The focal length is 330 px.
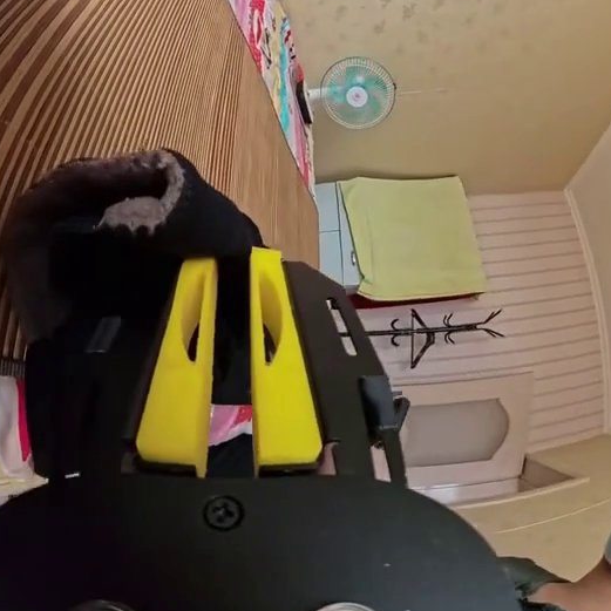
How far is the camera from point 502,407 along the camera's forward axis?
8.407 ft

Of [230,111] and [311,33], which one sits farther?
[311,33]

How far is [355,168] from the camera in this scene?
8.885 feet

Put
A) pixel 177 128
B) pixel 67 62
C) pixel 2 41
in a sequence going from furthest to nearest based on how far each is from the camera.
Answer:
pixel 177 128 → pixel 67 62 → pixel 2 41

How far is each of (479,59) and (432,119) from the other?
58.9cm

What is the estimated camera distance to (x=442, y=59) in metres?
1.600

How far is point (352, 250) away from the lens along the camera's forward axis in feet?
8.714

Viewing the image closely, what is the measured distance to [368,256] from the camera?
2667mm

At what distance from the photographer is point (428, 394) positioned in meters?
2.707

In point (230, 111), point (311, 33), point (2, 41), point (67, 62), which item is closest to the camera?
point (2, 41)

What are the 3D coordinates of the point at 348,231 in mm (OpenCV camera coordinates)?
(368, -595, 2690)

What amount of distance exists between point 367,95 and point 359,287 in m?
1.428

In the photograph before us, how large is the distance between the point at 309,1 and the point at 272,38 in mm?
509

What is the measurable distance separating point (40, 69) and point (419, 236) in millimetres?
2846

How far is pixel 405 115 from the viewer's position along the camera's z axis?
2087 millimetres

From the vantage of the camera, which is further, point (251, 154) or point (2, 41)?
point (251, 154)

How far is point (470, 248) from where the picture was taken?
268.0 cm

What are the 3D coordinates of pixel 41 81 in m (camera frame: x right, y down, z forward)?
(-0.200, -0.172, 0.161)

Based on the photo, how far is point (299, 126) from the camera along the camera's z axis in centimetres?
149.4

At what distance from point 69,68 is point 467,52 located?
7.315 feet

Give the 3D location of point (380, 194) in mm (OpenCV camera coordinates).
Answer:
(674, -935, 2747)

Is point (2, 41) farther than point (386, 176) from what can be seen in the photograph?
No

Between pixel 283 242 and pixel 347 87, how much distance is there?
115.7 cm
